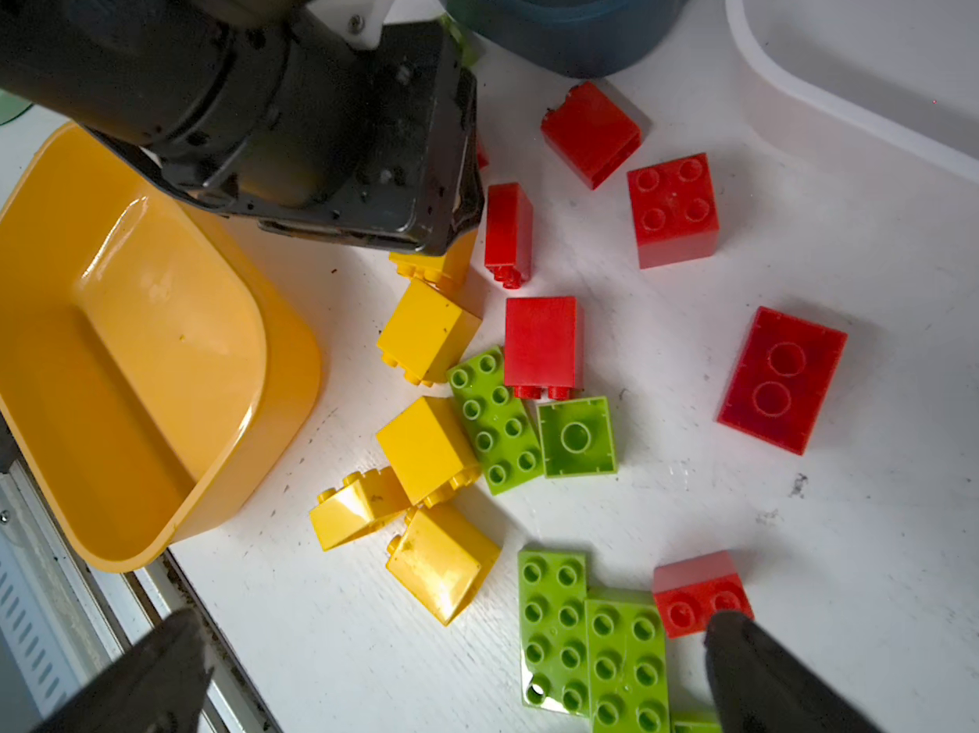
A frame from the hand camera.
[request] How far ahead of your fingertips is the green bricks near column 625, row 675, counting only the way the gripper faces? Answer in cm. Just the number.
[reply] 7.7
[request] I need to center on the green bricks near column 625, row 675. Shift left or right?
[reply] right
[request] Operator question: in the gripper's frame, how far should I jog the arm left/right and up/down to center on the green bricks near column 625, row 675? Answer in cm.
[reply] right by 7.6 and down by 12.9
